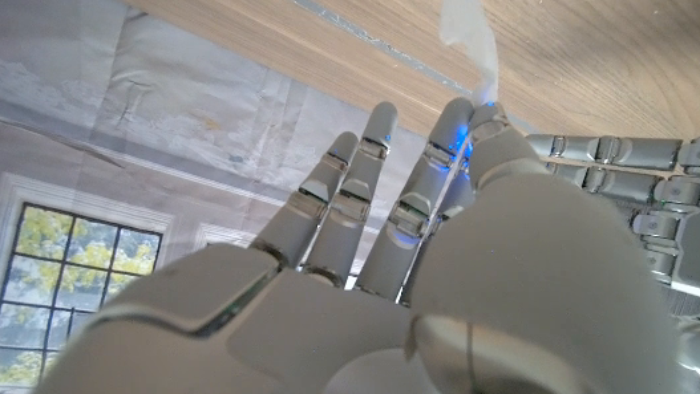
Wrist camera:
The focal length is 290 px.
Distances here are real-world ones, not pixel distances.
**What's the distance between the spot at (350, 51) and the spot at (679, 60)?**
0.301 m.

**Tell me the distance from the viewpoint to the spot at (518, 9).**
0.208 m.

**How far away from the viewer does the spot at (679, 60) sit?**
0.191 m.

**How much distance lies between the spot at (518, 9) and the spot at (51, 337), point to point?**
0.716 m.

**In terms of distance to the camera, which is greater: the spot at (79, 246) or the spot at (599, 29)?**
The spot at (79, 246).

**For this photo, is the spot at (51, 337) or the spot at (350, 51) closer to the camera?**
The spot at (350, 51).

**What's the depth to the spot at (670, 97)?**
0.229 m.

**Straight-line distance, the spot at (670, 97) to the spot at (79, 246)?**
0.736 m.

